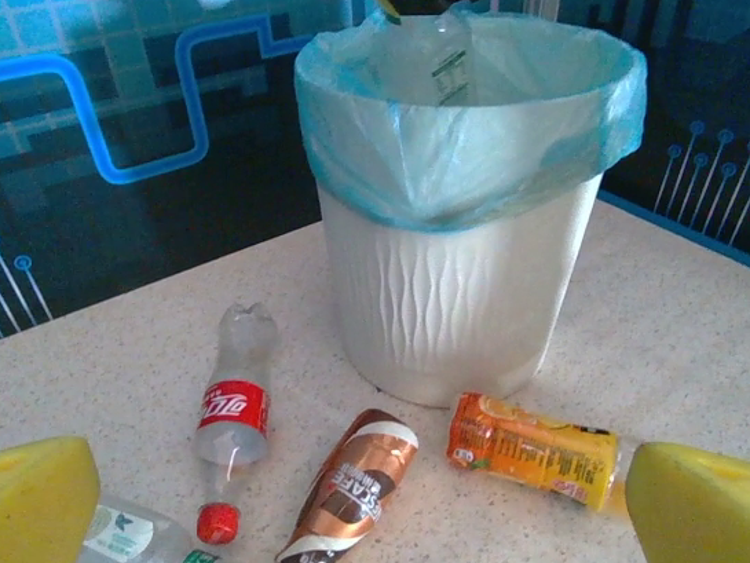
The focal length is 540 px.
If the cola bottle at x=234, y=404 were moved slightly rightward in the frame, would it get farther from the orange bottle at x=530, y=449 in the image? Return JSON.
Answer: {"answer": "no"}
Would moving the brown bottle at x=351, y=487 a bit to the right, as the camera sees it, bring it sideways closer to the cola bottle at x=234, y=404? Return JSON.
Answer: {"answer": "no"}
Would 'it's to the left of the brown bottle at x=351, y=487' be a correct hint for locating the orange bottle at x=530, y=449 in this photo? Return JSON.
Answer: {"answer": "no"}
